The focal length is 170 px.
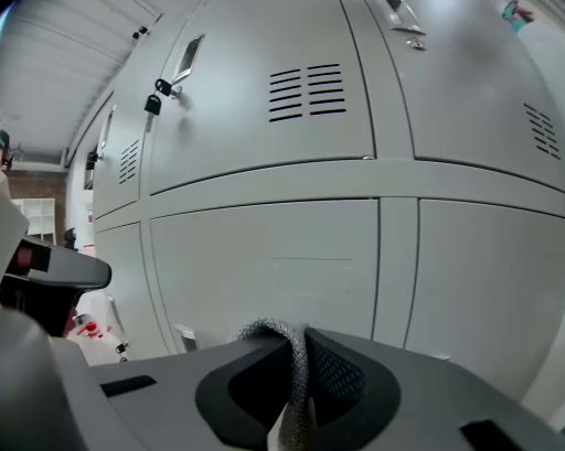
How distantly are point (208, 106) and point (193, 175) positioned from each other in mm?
80

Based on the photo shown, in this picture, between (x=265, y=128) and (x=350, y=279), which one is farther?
(x=265, y=128)

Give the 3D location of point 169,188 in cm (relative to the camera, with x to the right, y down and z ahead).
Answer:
(-13.3, -4.6, 18.2)

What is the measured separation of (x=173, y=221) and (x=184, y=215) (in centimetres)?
2.0

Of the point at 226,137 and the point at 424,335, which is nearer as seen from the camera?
the point at 424,335

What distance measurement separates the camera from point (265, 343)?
0.079m

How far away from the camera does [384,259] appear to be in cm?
10.7

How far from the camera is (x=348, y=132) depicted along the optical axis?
0.117 metres

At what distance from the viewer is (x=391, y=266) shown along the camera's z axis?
10.5 cm

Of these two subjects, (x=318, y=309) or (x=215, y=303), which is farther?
(x=215, y=303)

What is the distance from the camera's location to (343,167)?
0.118 metres

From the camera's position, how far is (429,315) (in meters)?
0.092

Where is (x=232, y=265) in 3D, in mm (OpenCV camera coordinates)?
(-47, 36, 151)

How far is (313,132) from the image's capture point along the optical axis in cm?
12.6

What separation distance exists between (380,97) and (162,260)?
0.926ft

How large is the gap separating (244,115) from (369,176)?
0.416ft

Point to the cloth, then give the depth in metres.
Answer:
[295, 400], 0.072 metres

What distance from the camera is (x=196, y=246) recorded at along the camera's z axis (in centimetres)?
16.6
